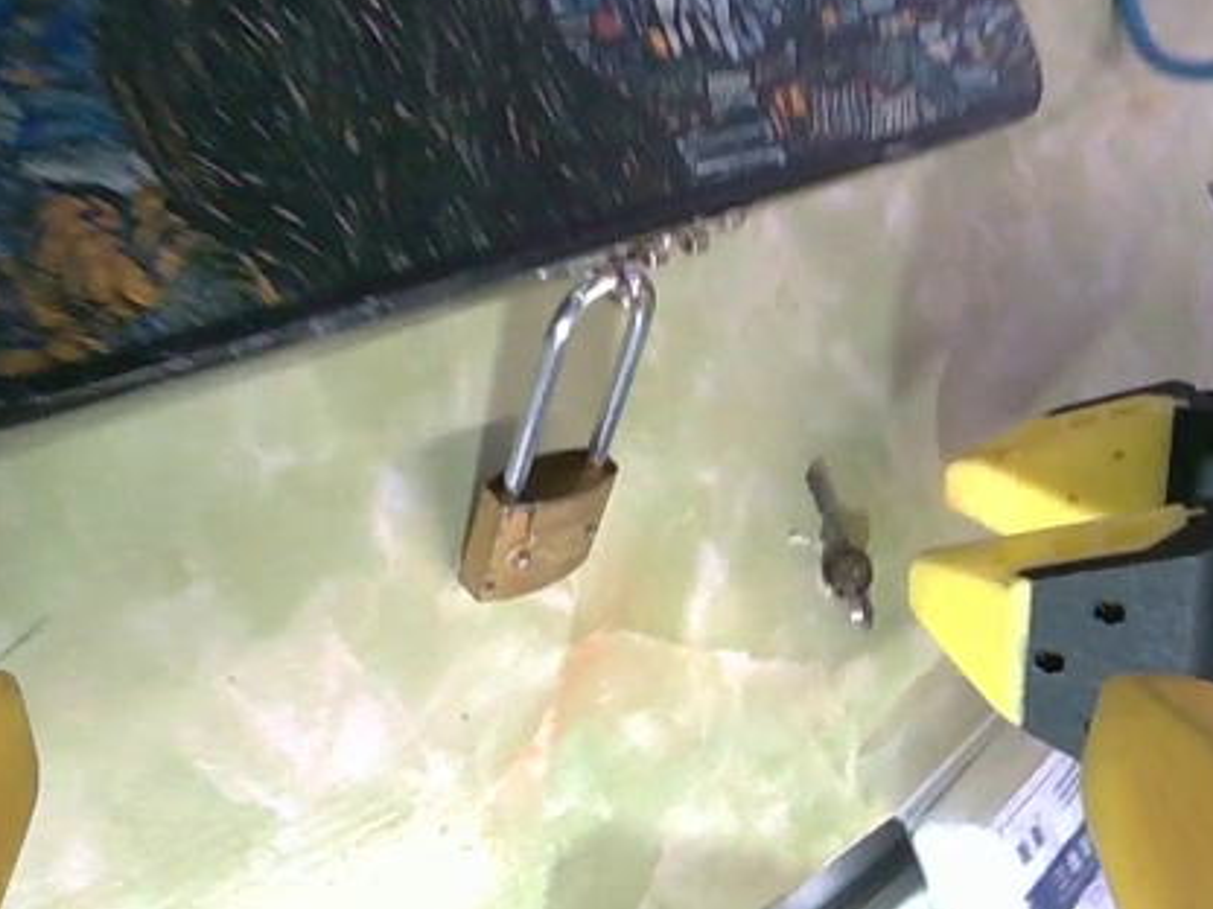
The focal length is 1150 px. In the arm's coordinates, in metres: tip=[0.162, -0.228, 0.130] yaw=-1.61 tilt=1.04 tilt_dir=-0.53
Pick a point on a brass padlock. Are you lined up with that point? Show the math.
Brass padlock: at (537, 514)
Spot straight below the gripper: (92, 686)
Error right in the picture ≈ 0.072 m
Error up in the picture ≈ 0.034 m
Picture right, in the arm's axes = (cos(yaw), sin(yaw)) = (cos(-1.61), sin(-1.61)) = (-0.039, -0.999)
Picture up, in the arm's axes = (-sin(yaw), cos(yaw)) = (0.999, -0.039)
Move = error right * picture right + error up * picture up = 0.072 * (-0.039, -0.999) + 0.034 * (0.999, -0.039) = (0.031, -0.073) m
Target = tip + move = (0.162, -0.228) + (0.031, -0.073) = (0.193, -0.301) m
Distance to move = sqrt(0.031^2 + (-0.073)^2) = 0.079 m
Lined up (within 0.02 m)? 0.079 >= 0.02, so no
